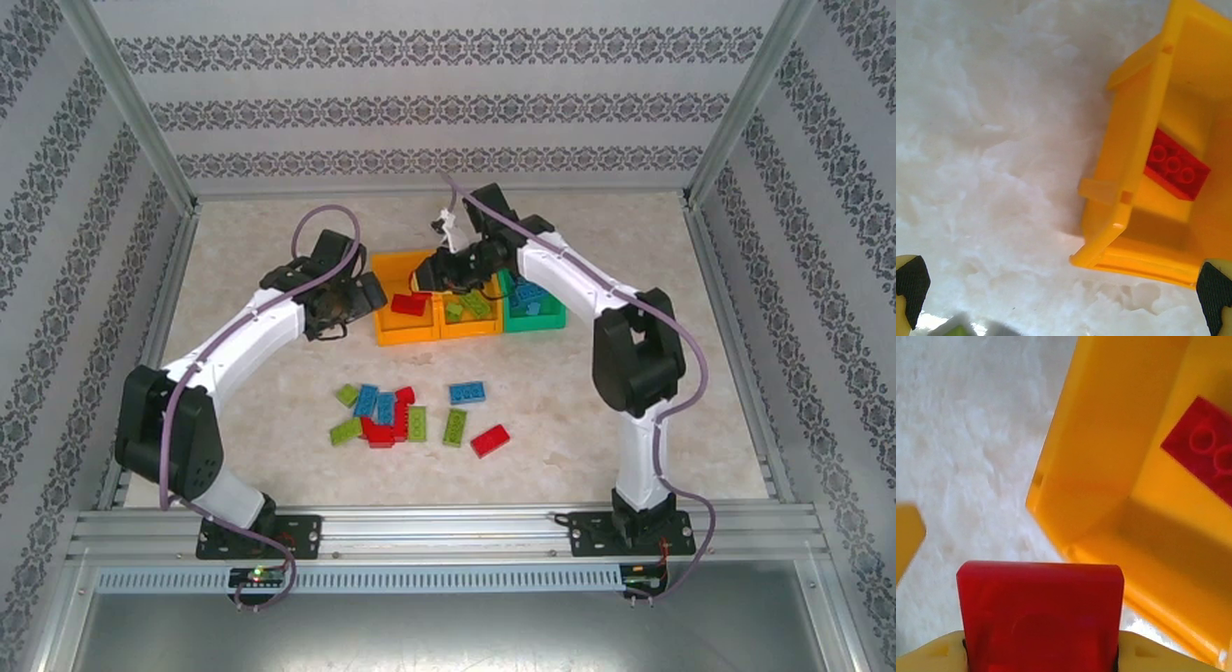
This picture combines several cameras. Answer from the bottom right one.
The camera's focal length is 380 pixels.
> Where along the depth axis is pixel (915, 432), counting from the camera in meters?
Approximately 0.438 m.
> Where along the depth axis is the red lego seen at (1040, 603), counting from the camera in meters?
It's about 0.075 m away.
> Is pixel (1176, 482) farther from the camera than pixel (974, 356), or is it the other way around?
That's pixel (974, 356).
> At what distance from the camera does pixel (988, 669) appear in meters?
Approximately 0.078 m.
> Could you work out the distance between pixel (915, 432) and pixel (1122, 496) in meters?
About 0.299 m.
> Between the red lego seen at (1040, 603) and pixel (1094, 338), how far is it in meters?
I'd say 0.135 m.
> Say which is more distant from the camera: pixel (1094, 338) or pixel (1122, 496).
I'd go with pixel (1122, 496).
